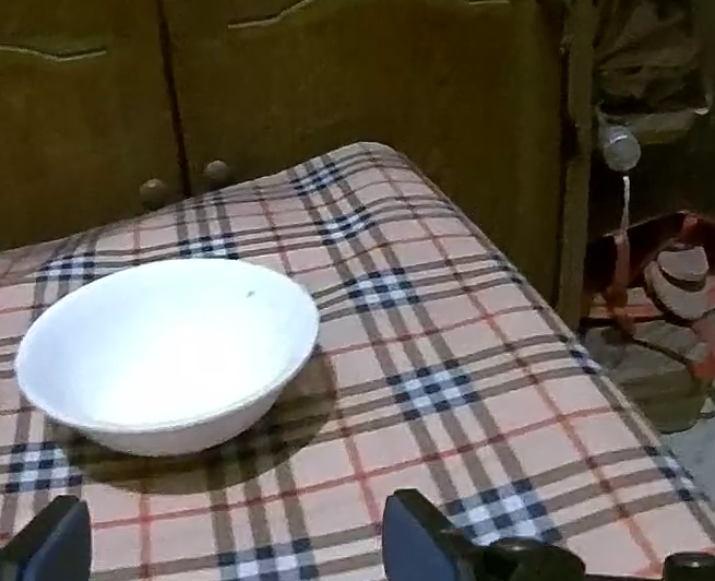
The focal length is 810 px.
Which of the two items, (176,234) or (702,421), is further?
(702,421)

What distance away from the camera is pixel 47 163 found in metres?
0.703

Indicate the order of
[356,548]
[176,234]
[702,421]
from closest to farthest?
[356,548], [176,234], [702,421]

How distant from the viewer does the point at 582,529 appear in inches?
12.85

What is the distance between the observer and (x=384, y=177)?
647mm

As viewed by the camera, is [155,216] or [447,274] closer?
[447,274]

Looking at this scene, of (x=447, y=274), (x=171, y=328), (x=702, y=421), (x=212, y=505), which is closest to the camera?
(x=212, y=505)

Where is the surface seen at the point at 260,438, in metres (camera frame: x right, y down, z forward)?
(-0.048, 0.074, 0.402)

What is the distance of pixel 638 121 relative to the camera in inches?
36.18

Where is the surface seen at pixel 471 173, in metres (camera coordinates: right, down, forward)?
(0.114, -0.116, 0.799)

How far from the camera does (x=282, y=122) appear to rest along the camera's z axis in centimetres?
73.5

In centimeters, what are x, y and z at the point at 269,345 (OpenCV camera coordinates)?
(-4.6, 2.9, 42.7)

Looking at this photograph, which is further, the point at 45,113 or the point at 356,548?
the point at 45,113

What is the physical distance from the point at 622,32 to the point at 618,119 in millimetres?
116

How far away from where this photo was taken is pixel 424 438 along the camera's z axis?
15.34 inches

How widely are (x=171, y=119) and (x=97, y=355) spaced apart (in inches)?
13.68

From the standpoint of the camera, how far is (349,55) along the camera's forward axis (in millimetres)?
720

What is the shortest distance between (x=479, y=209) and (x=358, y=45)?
0.689 feet

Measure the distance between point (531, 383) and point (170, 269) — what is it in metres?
0.212

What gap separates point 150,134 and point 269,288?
332 mm

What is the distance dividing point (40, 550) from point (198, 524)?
10.30 inches

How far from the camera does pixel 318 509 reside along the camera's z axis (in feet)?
1.168

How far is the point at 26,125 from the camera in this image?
68.3 centimetres
